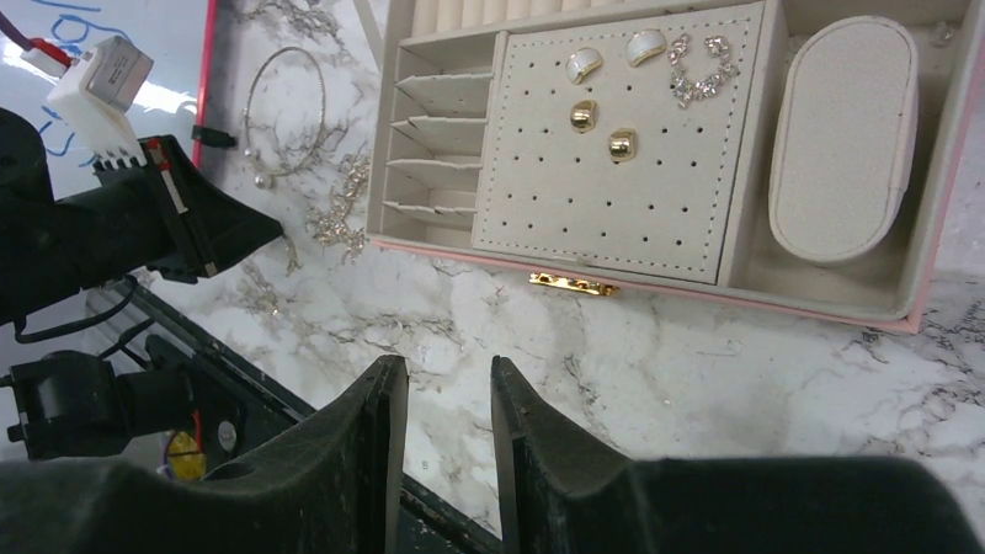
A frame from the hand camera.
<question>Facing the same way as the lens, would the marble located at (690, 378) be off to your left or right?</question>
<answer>right</answer>
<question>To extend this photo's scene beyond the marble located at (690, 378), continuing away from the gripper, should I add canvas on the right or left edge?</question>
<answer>right</answer>
